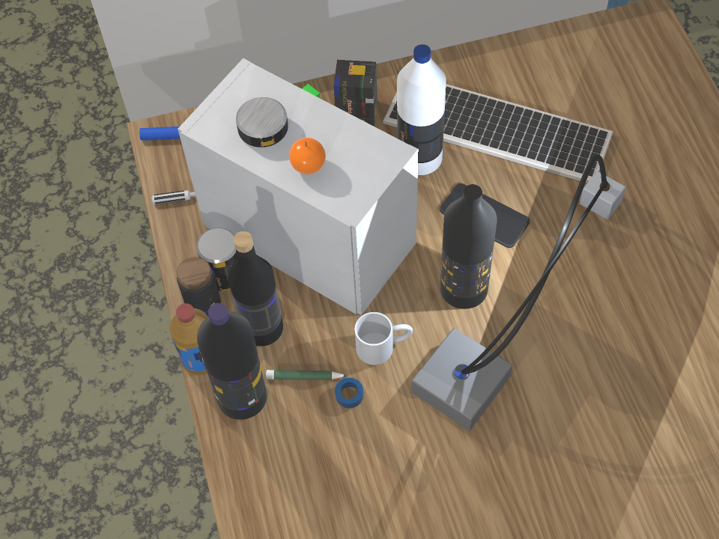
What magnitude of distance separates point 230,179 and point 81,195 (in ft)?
4.713

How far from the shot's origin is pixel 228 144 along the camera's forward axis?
1961 millimetres

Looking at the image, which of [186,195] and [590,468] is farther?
[186,195]

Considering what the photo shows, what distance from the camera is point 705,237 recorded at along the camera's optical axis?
7.167 ft

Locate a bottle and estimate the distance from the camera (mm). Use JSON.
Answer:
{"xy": [422, 108], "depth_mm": 2097}

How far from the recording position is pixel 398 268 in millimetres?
2171

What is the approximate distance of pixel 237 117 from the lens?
1.946m

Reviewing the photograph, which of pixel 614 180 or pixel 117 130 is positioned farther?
pixel 117 130

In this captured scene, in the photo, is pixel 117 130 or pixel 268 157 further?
pixel 117 130

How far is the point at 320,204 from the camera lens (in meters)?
1.894

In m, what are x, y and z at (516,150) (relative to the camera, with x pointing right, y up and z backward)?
(0.305, 0.231, -2.278)

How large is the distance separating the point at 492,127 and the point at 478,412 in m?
0.621

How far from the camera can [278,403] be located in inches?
80.31

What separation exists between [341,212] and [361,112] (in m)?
0.474

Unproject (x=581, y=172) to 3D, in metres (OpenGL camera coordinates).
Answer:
(0.426, 0.186, -2.247)

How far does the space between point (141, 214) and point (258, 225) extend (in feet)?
4.191

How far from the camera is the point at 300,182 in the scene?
1.918m

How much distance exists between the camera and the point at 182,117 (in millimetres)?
2367
